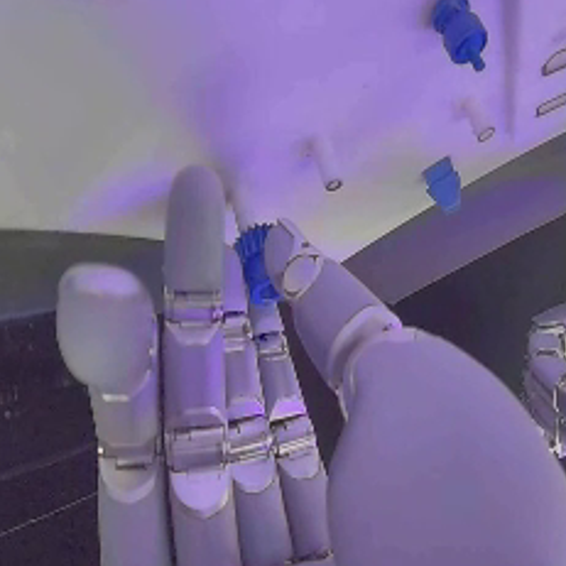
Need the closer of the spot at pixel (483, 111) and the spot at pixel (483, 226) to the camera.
The spot at pixel (483, 111).
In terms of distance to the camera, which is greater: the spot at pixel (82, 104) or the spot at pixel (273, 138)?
The spot at pixel (273, 138).
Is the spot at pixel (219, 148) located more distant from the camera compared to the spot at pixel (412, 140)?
No.
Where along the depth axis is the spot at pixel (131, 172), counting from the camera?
0.117 m.
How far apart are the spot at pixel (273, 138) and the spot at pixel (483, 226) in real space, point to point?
0.350 m.
